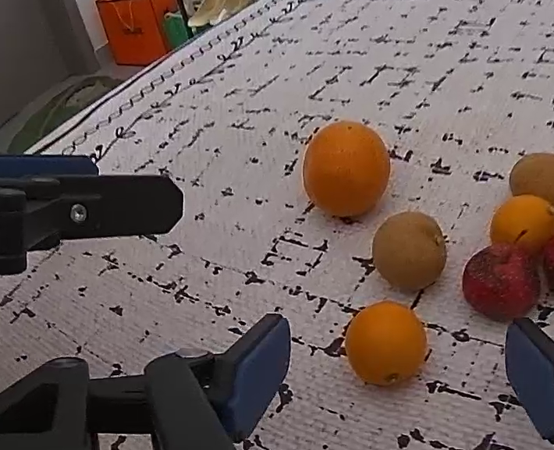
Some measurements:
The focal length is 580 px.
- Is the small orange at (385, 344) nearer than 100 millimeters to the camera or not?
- No
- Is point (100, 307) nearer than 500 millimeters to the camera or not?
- Yes
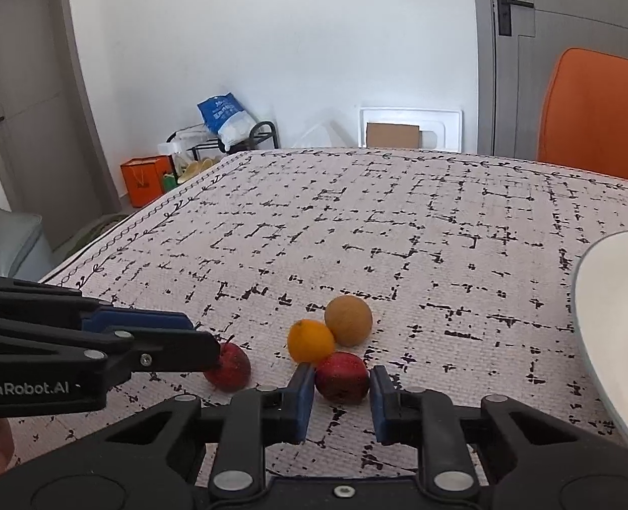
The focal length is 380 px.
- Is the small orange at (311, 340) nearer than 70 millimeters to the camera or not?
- No
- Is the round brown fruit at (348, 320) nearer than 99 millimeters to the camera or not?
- No
